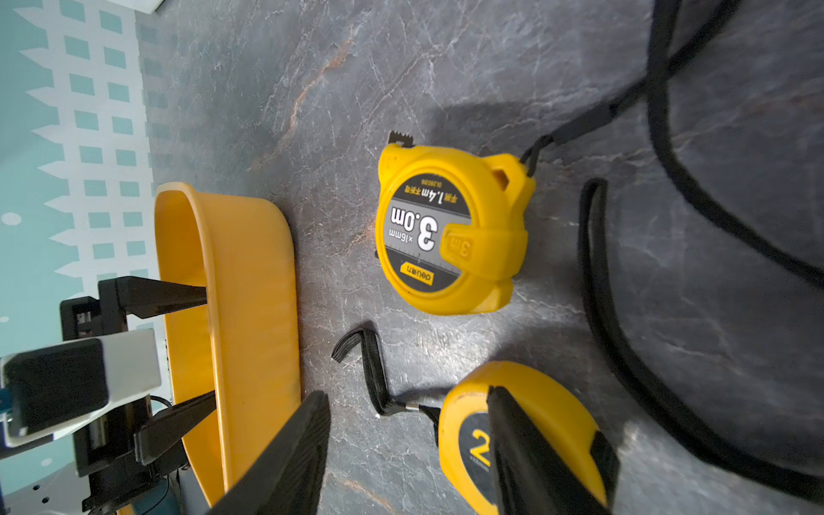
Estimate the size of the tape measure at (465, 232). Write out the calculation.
Real size: about 5.9 cm
Opposite edges: (377, 216), (526, 244)
Size in the image = sqrt((526 - 377)^2 + (244 - 216)^2) = 152 px
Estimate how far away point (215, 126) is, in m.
0.327
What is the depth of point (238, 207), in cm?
20.2
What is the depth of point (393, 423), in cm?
17.6
